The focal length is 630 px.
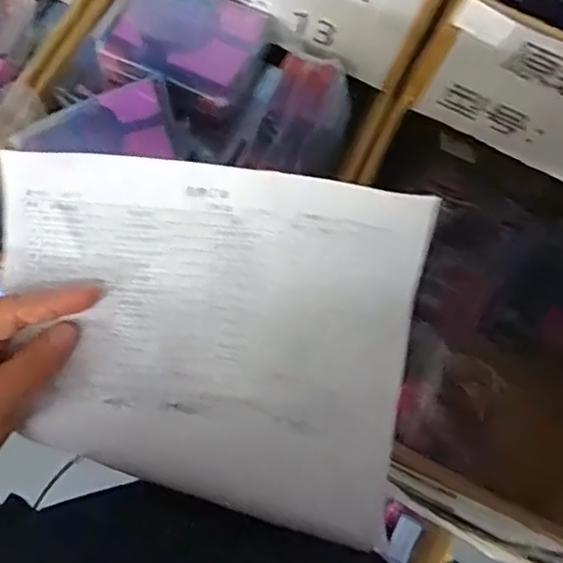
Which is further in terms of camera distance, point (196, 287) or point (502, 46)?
point (502, 46)

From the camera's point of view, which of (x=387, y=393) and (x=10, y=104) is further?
(x=10, y=104)

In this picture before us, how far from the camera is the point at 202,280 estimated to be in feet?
1.097

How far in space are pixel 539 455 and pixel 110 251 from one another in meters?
0.334

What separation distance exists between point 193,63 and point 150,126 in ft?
0.187

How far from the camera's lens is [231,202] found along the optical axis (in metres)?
0.324

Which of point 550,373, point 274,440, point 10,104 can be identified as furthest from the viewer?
point 550,373

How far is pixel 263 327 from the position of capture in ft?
1.129

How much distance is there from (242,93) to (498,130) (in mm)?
171

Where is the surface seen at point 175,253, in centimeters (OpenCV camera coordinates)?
(-5.7, -1.5, 32.9)

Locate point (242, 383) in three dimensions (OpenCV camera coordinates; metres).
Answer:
(-0.022, 0.057, 0.352)

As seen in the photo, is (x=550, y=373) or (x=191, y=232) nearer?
(x=191, y=232)

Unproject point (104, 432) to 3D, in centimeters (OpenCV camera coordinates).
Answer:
(-10.1, 8.5, 34.8)

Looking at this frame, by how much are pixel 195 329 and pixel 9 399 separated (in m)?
0.104

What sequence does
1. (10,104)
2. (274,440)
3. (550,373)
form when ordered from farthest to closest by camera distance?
(550,373)
(10,104)
(274,440)

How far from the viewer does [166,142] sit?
0.400m

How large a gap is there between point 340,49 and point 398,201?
173mm

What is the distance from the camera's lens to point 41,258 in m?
0.324

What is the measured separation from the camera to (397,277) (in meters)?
0.330

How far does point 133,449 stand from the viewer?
1.160ft

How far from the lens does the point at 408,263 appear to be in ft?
1.074

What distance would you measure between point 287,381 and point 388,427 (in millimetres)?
58

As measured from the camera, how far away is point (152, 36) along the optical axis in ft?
1.361
